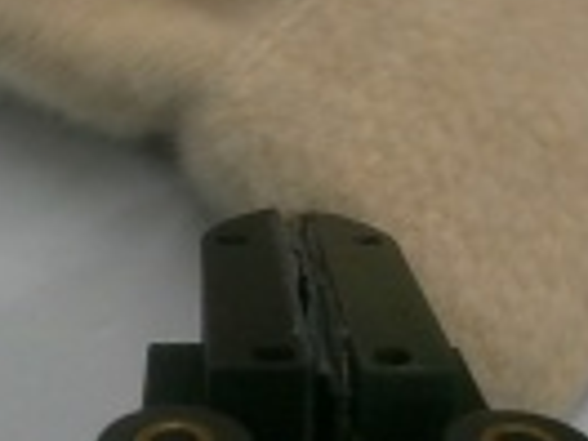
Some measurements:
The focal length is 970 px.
The camera's distance to the point at (363, 64) comes out to 109 millimeters.
From where the picture was taken, the point at (278, 322) is about 83 millimeters away.
Of the point at (487, 336) and the point at (69, 131), the shallower in depth is the point at (487, 336).
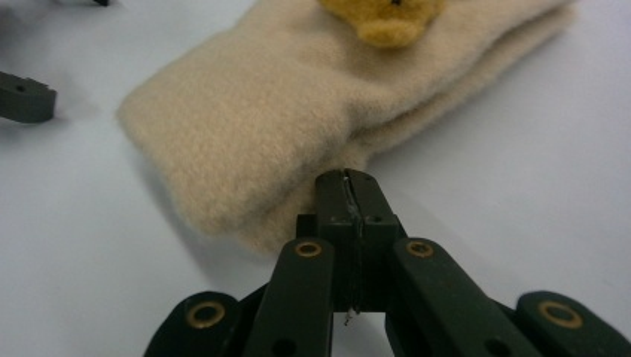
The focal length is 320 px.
The camera's distance to the point at (314, 85) comes out to 100 millimeters.
From where the picture was taken, the point at (113, 168) is about 143 millimeters away.
Of the point at (85, 265) and the point at (363, 103), the shallower in depth is the point at (363, 103).
